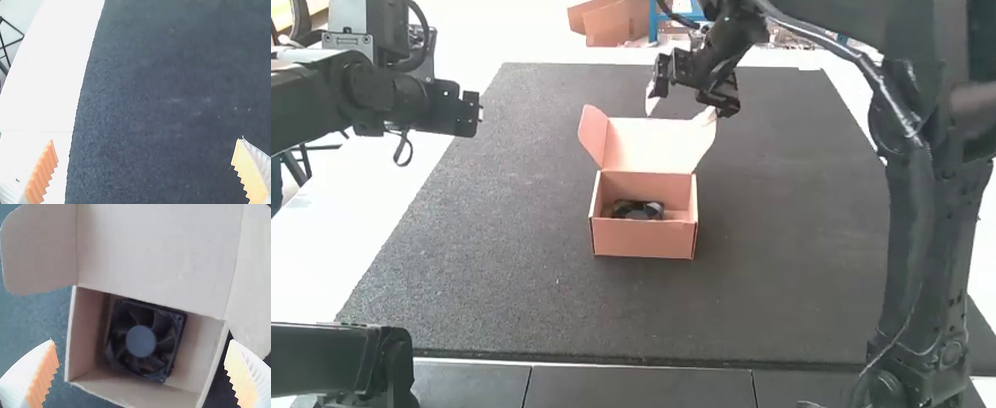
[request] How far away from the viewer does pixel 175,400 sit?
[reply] about 11.2 inches
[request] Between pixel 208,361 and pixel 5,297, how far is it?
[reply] about 16.8 inches
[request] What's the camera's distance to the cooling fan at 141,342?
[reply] about 11.8 inches
